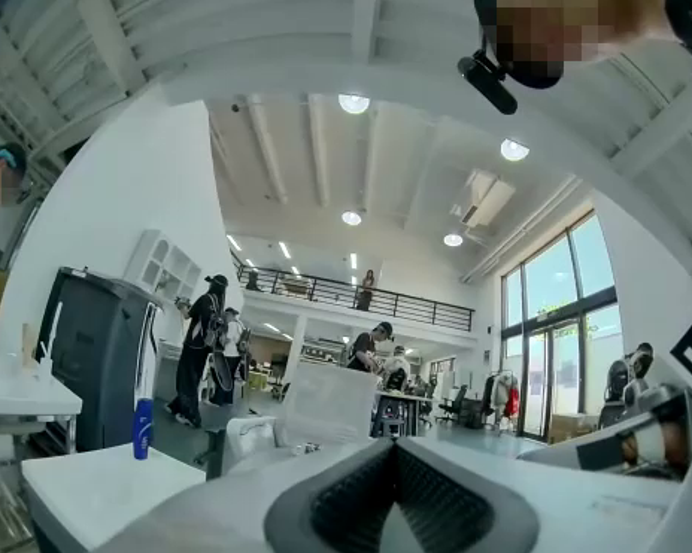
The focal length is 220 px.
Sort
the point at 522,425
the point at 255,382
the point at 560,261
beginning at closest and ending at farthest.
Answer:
the point at 522,425 → the point at 560,261 → the point at 255,382

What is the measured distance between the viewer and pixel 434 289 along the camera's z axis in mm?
6042

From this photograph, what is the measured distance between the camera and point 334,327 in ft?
19.571

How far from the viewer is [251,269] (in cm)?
672.9

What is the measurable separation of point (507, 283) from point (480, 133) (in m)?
3.854

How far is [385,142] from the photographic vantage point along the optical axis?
15.537ft

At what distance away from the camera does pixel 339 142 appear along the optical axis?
515.5 cm

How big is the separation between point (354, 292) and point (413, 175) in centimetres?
342.8

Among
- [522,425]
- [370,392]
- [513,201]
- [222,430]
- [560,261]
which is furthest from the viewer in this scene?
[513,201]

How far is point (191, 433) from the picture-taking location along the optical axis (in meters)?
1.663

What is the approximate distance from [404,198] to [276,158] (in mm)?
3563

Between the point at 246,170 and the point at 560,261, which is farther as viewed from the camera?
the point at 246,170

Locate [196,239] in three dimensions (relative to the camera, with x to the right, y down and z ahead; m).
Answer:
(-2.121, -0.586, 3.035)

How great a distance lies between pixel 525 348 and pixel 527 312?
86.6cm

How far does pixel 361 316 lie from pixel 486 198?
415.9 centimetres

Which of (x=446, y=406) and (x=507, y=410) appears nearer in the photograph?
(x=507, y=410)

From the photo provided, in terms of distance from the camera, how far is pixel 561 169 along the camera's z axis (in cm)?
309.5

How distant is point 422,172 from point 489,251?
265.3 cm

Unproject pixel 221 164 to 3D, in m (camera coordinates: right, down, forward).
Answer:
(-3.531, -3.219, 6.016)

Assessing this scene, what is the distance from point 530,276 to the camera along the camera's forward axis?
4349 mm

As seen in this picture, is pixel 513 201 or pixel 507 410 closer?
pixel 507 410

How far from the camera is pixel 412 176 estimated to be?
5259 mm

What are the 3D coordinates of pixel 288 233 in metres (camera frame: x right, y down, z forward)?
(-1.688, -1.287, 6.735)
